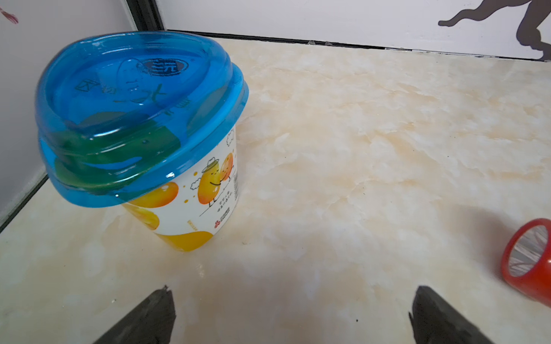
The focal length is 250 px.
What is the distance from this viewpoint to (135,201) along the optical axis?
0.386 ft

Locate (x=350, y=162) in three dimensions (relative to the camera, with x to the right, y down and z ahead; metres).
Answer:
(0.070, -0.008, 0.230)

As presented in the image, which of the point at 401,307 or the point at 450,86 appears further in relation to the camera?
the point at 450,86

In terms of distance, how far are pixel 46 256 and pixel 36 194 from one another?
0.062m

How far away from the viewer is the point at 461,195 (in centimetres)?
20.7

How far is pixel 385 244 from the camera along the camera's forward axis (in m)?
0.183

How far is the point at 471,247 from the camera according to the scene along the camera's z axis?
0.180m

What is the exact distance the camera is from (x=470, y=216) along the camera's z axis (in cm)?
19.5

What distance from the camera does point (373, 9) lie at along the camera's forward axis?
1.187 feet

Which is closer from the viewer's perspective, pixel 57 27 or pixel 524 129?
pixel 524 129

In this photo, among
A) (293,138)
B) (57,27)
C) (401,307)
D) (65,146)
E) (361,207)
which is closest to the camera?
(65,146)

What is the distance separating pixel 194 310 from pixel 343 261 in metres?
0.101

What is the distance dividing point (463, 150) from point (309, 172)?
6.17 inches

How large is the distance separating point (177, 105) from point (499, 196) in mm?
256

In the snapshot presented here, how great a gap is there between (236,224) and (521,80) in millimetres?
410

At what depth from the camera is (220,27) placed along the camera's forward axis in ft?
1.380

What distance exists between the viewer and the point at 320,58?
1.152 feet

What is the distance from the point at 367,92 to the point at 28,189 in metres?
0.354

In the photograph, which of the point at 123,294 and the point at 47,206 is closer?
the point at 123,294

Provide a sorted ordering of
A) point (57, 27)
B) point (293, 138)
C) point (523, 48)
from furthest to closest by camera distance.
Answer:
point (523, 48) > point (57, 27) > point (293, 138)

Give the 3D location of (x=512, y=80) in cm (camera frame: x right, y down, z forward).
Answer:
(31.8, -11.6, 31.7)

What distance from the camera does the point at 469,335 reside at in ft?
0.233

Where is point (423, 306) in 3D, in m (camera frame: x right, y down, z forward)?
(0.058, 0.049, 0.096)
